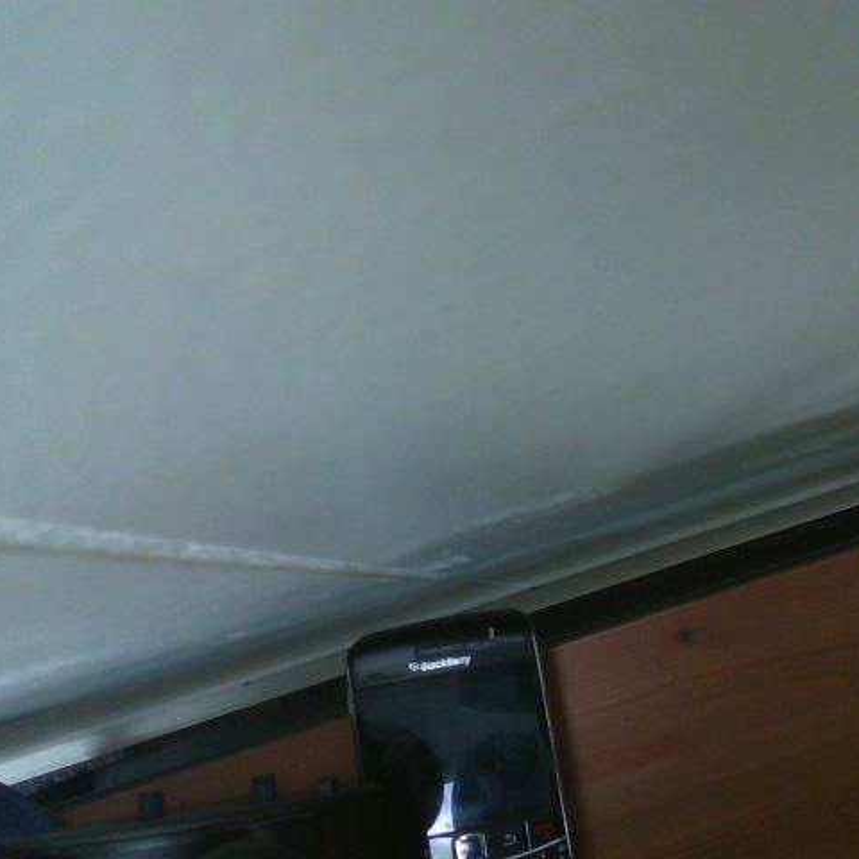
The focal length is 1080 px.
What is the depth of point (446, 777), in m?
0.335
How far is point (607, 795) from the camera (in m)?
0.343
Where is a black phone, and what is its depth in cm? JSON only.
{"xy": [455, 754], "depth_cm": 33.6}
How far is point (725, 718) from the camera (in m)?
0.346
